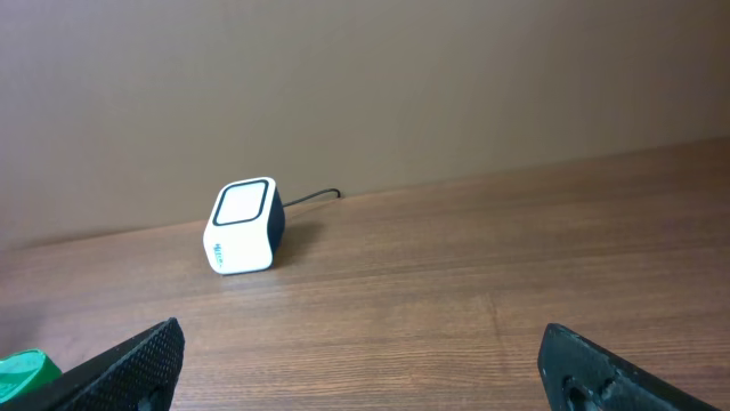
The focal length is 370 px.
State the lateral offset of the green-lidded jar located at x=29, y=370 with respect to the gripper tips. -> 257 mm to the left.
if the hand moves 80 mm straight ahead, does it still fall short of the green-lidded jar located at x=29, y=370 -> Yep.
